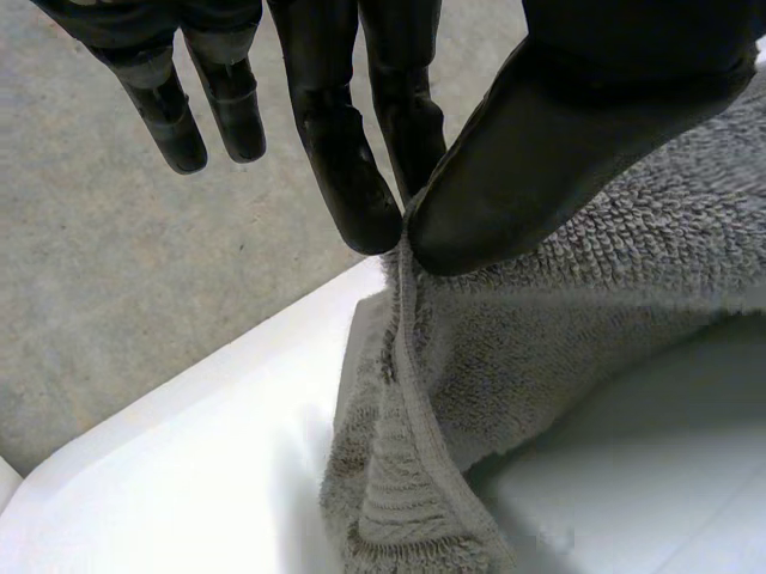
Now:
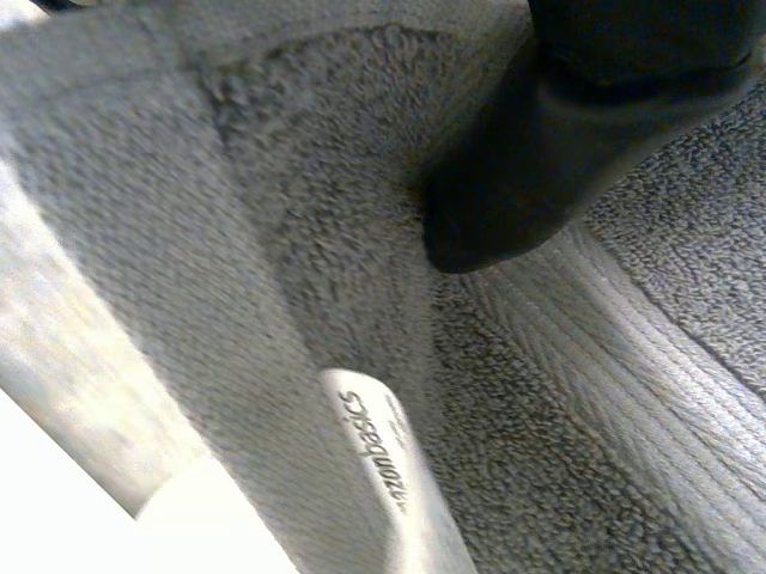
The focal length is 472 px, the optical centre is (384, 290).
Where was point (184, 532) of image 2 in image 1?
[68, 483]
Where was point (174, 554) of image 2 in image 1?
[53, 501]
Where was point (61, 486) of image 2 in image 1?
out of view
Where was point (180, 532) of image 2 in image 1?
[63, 483]
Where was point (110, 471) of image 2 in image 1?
[0, 430]
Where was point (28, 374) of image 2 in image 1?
out of view
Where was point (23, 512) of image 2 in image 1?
out of view
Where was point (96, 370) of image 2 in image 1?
out of view
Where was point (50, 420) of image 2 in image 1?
out of view
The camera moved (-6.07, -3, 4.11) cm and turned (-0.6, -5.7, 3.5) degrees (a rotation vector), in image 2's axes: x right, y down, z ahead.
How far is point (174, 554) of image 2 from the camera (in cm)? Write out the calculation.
Same point in image 1: (53, 501)
Lens distortion: small
Corrected for the turn = (53, 501) rotated by (0.6, 5.7, -3.5) degrees = (132, 500)
Shift in y = 500 - 554 = -54 px
Pixels from centre = 500 - 290 = 210 px
Depth = (focal length * move down - pixels from centre * move ahead) / shift = (472 * (-3) - 210 * 4.11) / (-54) = (-1416 - 863.1) / (-54) = -2279.1 / (-54) = 42.2 cm
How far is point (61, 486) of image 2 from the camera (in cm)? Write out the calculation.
Same point in image 1: out of view, so can't triangulate
Depth: about 47.4 cm
